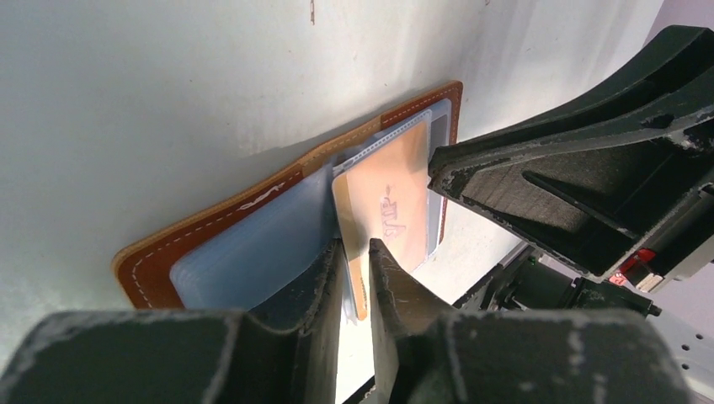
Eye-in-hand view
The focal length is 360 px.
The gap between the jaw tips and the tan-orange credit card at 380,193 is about 2.5 cm.
